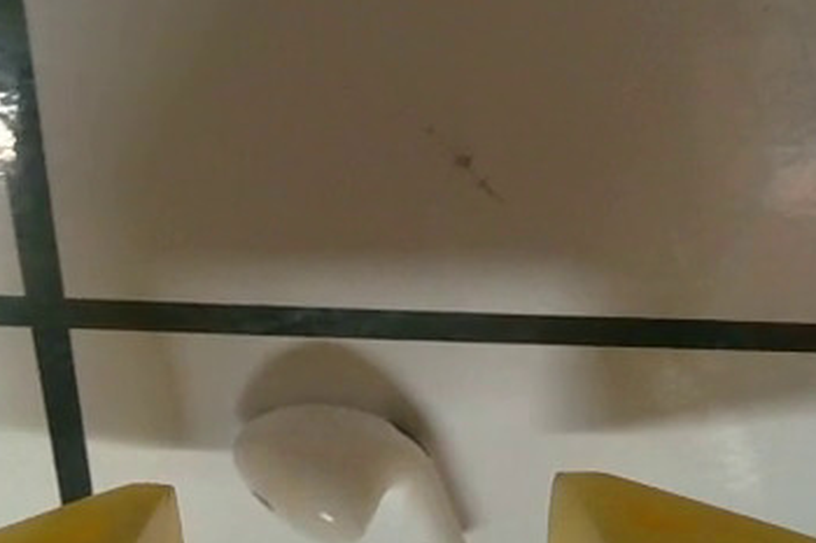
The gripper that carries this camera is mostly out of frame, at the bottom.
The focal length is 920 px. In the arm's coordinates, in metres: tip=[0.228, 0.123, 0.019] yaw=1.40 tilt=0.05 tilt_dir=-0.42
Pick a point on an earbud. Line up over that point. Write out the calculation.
Earbud: pixel (320, 464)
Going straight down, the gripper lands at: (362, 503)
Gap right in the image ≈ -0.005 m
Gap up in the image ≈ 0.003 m
Image right, in the arm's axes = (cos(yaw), sin(yaw)) = (cos(1.40), sin(1.40)) = (0.170, 0.985)
Image up, in the arm's axes = (-sin(yaw), cos(yaw)) = (-0.985, 0.170)
Move = gap right × image right + gap up × image up = -0.005 × (0.170, 0.985) + 0.003 × (-0.985, 0.170) = (-0.004, -0.004) m
New position = tip + move = (0.228, 0.123) + (-0.004, -0.004) = (0.224, 0.119) m
Length of the move = √((-0.004)² + (-0.004)²) = 0.006 m
Lined up to begin with (within 0.02 m)? 0.006 < 0.02, so yes
